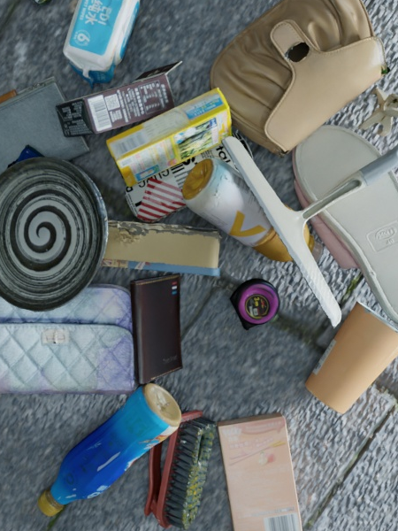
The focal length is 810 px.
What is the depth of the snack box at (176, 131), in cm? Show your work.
Opposite edges: (116, 164), (229, 110)
Real size ~ 14.4 cm
Size in the image = sqrt((229 - 116)**2 + (164 - 110)**2) = 125 px
Distance = focal length * real size / size in the image = 810 * 14.4 / 125 = 93.3 cm
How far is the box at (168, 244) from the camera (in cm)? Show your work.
Opposite edges: (106, 244), (220, 253)
Real size ~ 13.6 cm
Size in the image = sqrt((220 - 106)**2 + (253 - 244)**2) = 114 px
Distance = focal length * real size / size in the image = 810 * 13.6 / 114 = 96.6 cm
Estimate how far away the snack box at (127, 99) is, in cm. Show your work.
Opposite edges: (56, 107), (181, 61)
Real size ~ 15.4 cm
Size in the image = sqrt((181 - 56)**2 + (107 - 61)**2) = 133 px
Distance = focal length * real size / size in the image = 810 * 15.4 / 133 = 93.8 cm
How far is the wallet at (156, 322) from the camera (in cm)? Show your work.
Opposite edges: (154, 276), (161, 376)
Real size ~ 12.0 cm
Size in the image = sqrt((161 - 154)**2 + (376 - 276)**2) = 100 px
Distance = focal length * real size / size in the image = 810 * 12.0 / 100 = 97.2 cm
